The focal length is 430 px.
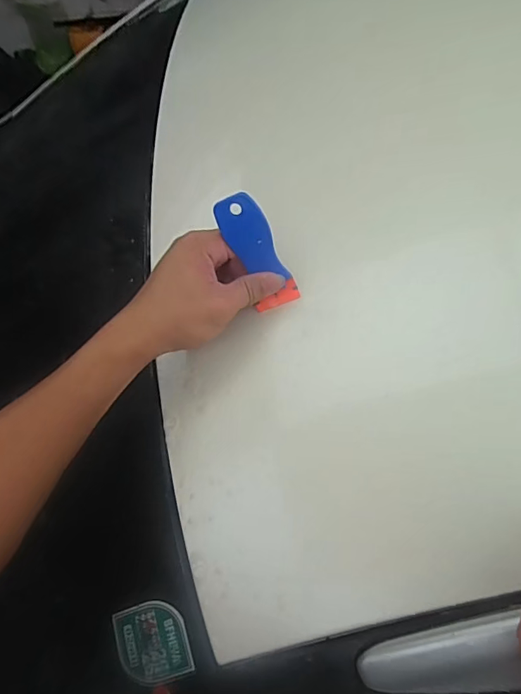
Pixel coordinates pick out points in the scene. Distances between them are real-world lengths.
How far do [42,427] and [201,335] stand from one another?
131 millimetres

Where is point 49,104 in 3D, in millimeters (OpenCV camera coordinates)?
(-584, -660, 1335)

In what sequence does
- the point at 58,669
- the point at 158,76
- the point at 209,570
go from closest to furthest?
the point at 209,570
the point at 58,669
the point at 158,76

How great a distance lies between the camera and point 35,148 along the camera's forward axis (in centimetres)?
132.5

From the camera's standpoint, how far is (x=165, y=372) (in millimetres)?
406

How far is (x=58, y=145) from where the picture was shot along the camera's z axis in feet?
4.51

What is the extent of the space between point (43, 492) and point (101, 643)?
170 millimetres

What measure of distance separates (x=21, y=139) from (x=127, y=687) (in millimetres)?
1362

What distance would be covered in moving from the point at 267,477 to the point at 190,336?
43.1cm

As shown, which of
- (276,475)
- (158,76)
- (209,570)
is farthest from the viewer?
(276,475)

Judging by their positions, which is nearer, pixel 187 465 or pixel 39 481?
pixel 39 481

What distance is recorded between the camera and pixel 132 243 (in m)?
0.51

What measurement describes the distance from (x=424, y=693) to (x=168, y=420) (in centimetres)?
27.3

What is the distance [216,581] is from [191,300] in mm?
211

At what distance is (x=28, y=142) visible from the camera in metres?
1.31

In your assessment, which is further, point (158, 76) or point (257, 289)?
point (158, 76)

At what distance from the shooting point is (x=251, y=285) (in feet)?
1.19

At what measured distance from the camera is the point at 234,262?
0.39 metres

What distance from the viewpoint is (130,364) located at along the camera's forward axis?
329mm

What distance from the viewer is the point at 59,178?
54.70 inches

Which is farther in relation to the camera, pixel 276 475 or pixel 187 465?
pixel 276 475

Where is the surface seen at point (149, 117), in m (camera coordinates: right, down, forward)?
(-0.143, -0.294, 0.620)

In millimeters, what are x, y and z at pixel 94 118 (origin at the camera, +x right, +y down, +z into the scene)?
(-500, -677, 1442)
